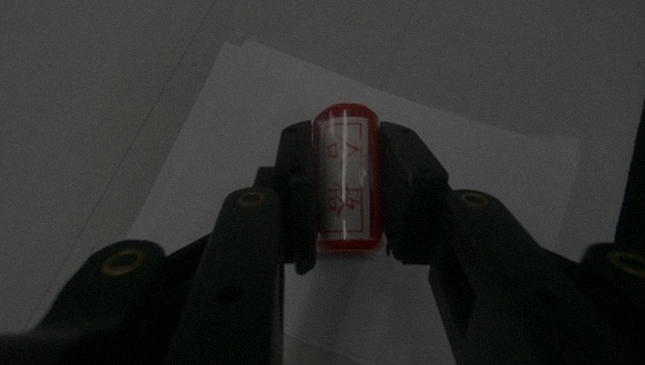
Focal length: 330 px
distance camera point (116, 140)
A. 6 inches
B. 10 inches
A
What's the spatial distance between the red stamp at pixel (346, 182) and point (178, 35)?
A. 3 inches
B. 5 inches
B
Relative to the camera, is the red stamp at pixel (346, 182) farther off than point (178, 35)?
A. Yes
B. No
B
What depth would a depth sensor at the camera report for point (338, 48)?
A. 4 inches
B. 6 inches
B
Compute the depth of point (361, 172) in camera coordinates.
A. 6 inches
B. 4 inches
B
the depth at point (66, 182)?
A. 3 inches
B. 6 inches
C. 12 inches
B
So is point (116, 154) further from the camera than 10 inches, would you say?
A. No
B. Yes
A
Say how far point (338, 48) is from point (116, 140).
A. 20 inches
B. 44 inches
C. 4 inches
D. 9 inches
C
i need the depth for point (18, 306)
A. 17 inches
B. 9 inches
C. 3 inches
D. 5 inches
D
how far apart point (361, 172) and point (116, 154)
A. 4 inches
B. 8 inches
A
